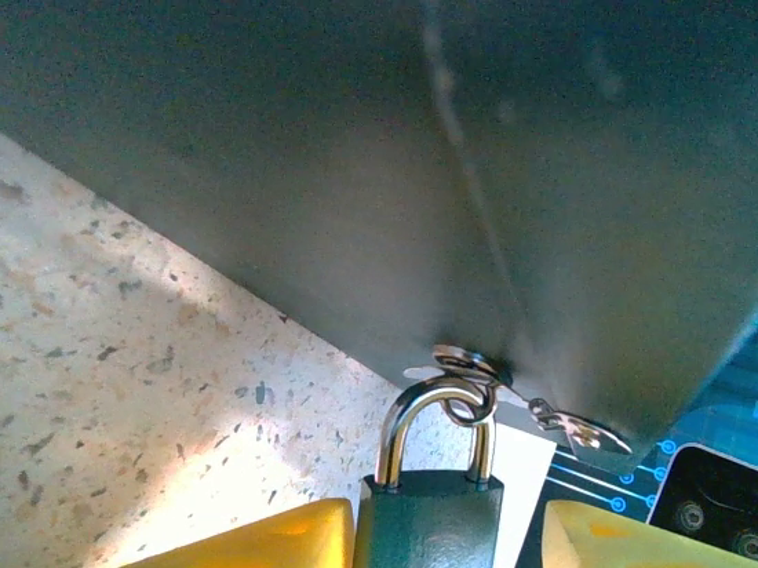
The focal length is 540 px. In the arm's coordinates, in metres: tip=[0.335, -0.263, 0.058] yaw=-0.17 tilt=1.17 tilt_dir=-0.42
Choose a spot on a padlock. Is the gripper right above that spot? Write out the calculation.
Padlock: pixel (429, 553)
Spot straight below the gripper: (448, 527)
Offset right in the picture ≈ -0.008 m
Offset up in the picture ≈ 0.006 m (measured in the arm's xy plane; from this camera angle, the point appears below the landing spot)
Picture right, in the arm's axes = (cos(yaw), sin(yaw)) = (cos(-0.17), sin(-0.17)) = (0.986, -0.169)
Picture up, in the arm's axes = (-sin(yaw), cos(yaw)) = (0.169, 0.986)
Move = offset right × picture right + offset up × picture up = -0.008 × (0.986, -0.169) + 0.006 × (0.169, 0.986) = (-0.007, 0.007) m
Target = tip + move = (0.335, -0.263) + (-0.007, 0.007) = (0.328, -0.256) m
Length of the move = √((-0.007)² + 0.007²) = 0.010 m
Lined up (within 0.02 m)? 0.010 < 0.02, so yes
